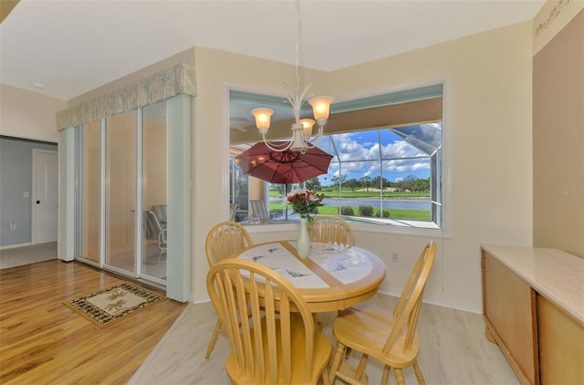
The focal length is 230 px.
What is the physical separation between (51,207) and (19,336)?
437 cm

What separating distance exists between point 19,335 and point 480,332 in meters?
3.88

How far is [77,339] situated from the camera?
1.88 metres

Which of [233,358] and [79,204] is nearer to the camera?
[233,358]

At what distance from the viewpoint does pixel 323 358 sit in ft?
3.69

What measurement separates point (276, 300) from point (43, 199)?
6493 mm

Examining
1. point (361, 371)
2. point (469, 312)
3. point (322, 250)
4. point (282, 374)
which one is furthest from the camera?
point (469, 312)

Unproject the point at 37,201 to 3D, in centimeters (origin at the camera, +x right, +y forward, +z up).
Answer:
(-533, 482, -18)

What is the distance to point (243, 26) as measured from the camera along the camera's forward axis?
7.30 feet

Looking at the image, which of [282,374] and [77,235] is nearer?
[282,374]

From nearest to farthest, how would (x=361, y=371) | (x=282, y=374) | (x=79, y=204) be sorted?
(x=282, y=374)
(x=361, y=371)
(x=79, y=204)

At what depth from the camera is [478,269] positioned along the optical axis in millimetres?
2307

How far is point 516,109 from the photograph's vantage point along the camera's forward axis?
217cm

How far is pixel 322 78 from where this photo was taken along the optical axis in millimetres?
3035

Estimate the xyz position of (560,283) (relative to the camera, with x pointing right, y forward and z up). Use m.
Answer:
(1.39, 1.19, -0.47)

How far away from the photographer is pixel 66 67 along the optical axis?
295 cm

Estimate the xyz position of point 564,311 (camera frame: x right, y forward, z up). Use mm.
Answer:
(1231, 1040, -538)

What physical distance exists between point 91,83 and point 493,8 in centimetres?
490

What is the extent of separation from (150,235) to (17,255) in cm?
310

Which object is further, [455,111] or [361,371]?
[455,111]

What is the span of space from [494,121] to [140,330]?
150 inches

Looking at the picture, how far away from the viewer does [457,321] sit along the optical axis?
2143 millimetres

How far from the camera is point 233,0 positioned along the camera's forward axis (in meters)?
1.91
